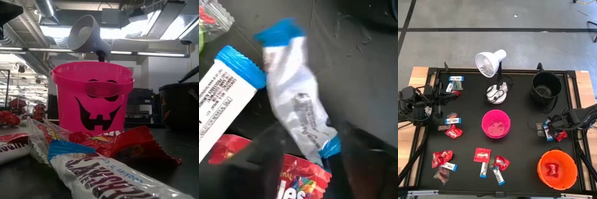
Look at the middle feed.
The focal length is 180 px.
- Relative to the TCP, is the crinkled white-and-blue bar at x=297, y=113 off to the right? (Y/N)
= N
